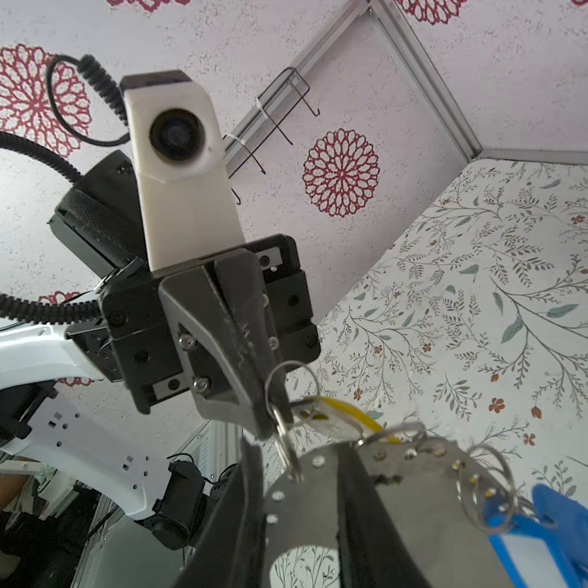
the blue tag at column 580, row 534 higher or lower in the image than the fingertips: lower
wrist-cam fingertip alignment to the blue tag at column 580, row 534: right 8.5 centimeters and down 2.7 centimeters
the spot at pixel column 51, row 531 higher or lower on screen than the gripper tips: lower
